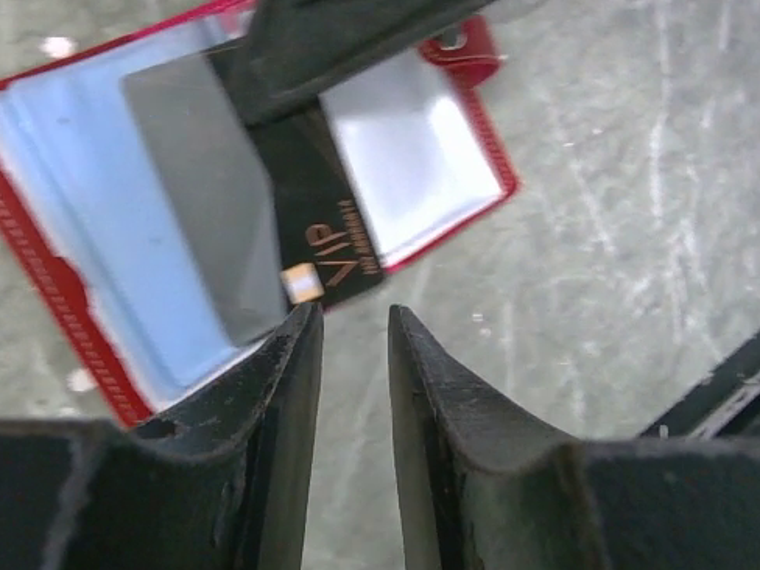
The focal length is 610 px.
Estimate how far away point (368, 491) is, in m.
0.21
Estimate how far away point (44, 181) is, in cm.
16.0
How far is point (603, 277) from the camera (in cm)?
26.2
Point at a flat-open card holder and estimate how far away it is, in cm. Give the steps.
Location: (168, 228)
Opposite edges: (170, 21), (335, 305)
Apparent span = √((335 − 170)² + (305 − 21)²) = 328 px
True span ≈ 9.9 cm
Distance = focal length × true span ÷ apparent span = 610 × 9.9 ÷ 328 = 18.4 cm
